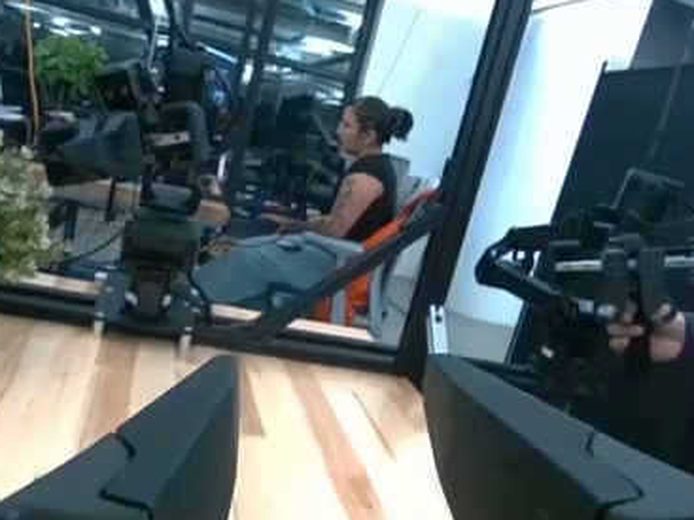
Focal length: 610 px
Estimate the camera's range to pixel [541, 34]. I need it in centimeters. Roughly 370.8 cm from the viewpoint.
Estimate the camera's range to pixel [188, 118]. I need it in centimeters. Roughly 59.8 cm from the viewpoint.
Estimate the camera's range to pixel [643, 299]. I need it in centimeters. Roughly 73.2 cm from the viewpoint.
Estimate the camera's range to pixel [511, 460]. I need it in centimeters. Roughly 7.7 cm from the viewpoint.
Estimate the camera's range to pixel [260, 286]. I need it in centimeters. Roughly 228.0 cm from the viewpoint.
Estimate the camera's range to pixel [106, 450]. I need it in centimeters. Roughly 6.6 cm from the viewpoint.
